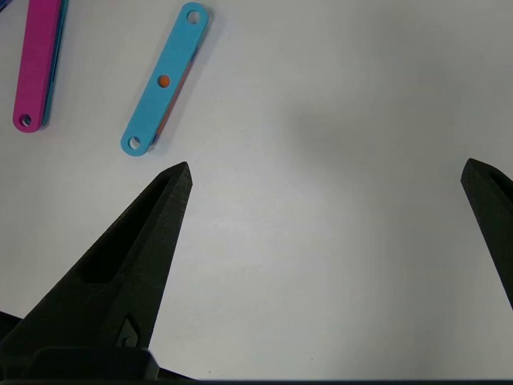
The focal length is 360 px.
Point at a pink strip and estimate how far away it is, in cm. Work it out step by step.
Location: (32, 91)
Endpoints: (21, 54), (52, 58)
Size in pixels = √((52 − 21)² + (58 − 54)²) = 31 px
Real size ≈ 2.2 cm
Distance from the camera = focal length × real size / size in pixels = 360 × 2.2 / 31 = 25.5 cm
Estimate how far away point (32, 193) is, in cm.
28.7
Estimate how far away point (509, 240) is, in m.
0.097
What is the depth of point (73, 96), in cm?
27.7
